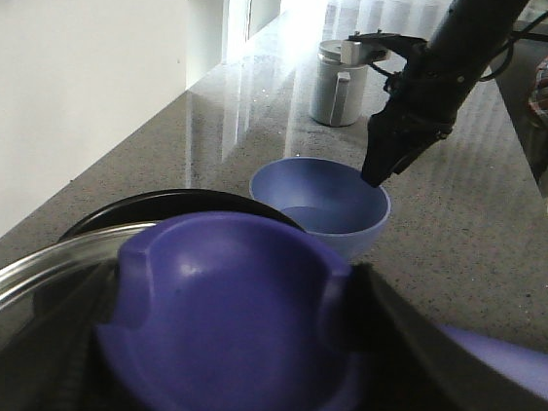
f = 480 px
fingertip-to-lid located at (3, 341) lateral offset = left 0.038 meters
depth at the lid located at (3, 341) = 0.077 meters
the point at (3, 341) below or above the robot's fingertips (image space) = below
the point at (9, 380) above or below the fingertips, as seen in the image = below
